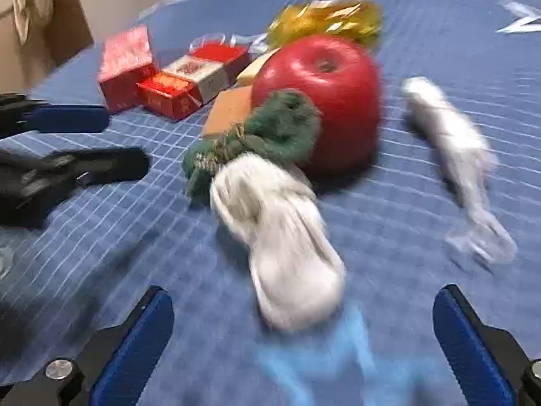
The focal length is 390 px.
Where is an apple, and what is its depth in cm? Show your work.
Location: (326, 67)
Edge pixels: (282, 47), (372, 153)
Size in pixels = sqrt((372 - 282)^2 + (153 - 47)^2) = 139 px
Actual size: about 7.9 cm
Depth = focal length * actual size / size in pixels = 390 * 7.9 / 139 = 22.2 cm
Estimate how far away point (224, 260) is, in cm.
18.8
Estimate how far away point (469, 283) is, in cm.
16.1
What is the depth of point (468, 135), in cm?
20.2
